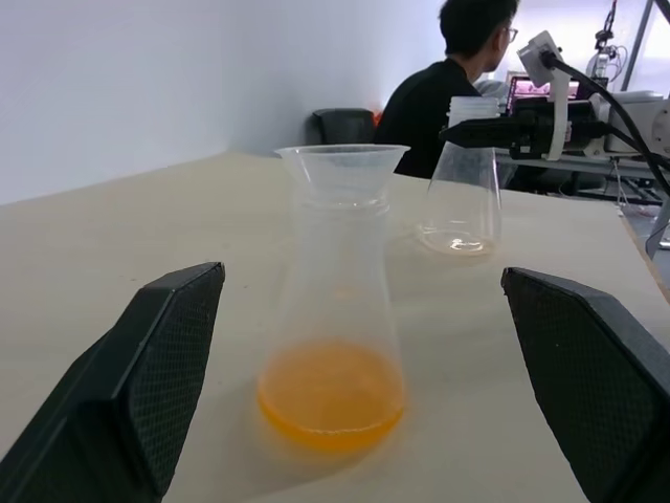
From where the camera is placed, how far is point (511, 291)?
9.7 cm

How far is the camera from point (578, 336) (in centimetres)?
7.2

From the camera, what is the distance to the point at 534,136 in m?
0.357

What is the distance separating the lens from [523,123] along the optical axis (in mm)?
357

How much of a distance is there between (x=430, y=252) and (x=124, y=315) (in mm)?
430

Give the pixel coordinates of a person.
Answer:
[439,94]

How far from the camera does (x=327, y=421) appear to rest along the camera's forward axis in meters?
0.218

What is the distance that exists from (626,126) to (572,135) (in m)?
0.039

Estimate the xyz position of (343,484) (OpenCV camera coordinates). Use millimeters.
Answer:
(4, 110, 193)

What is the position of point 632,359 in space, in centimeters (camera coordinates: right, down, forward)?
(4.5, 1.6, 6.1)

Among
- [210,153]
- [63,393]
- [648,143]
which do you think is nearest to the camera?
[63,393]

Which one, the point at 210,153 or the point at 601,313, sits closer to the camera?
the point at 601,313

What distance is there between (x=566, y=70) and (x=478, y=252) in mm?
195

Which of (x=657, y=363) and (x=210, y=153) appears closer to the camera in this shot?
(x=657, y=363)

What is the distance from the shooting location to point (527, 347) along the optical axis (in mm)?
90

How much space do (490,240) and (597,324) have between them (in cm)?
41.7

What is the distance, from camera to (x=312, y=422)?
0.218 meters

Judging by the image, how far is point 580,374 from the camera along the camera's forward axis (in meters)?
0.071
